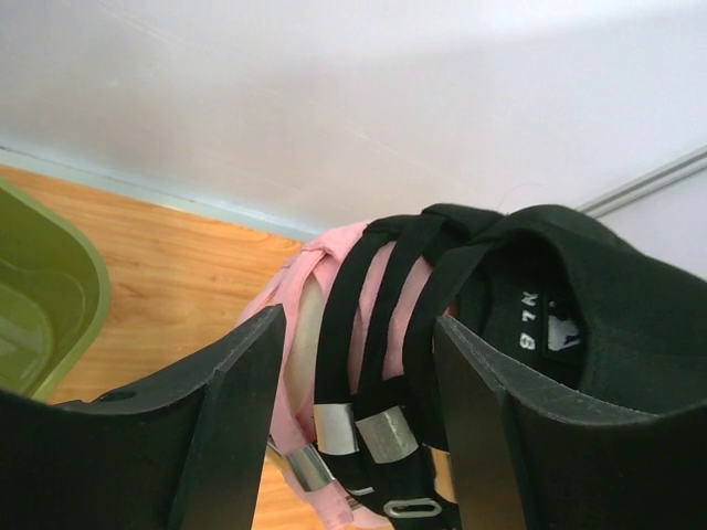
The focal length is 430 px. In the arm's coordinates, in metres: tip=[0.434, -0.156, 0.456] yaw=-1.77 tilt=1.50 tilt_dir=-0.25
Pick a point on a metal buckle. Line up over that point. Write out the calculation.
Metal buckle: pixel (396, 508)
Where the gripper would land: (79, 474)
Offset right in the image ≈ 0.057 m
Offset up in the image ≈ -0.050 m
Image right, in the arm's axes = (cos(yaw), sin(yaw)) = (cos(-1.77), sin(-1.77)) = (-0.198, -0.980)
Image up, in the arm's axes = (-sin(yaw), cos(yaw)) = (0.980, -0.198)
Move = offset right × image right + offset up × image up = 0.057 × (-0.198, -0.980) + (-0.050) × (0.980, -0.198) = (-0.060, -0.046) m
New position = tip + move = (0.434, -0.156) + (-0.060, -0.046) = (0.374, -0.202) m
Length of the move = √((-0.060)² + (-0.046)²) = 0.076 m
Already lined up (within 0.02 m)? 0.076 ≥ 0.02, so no
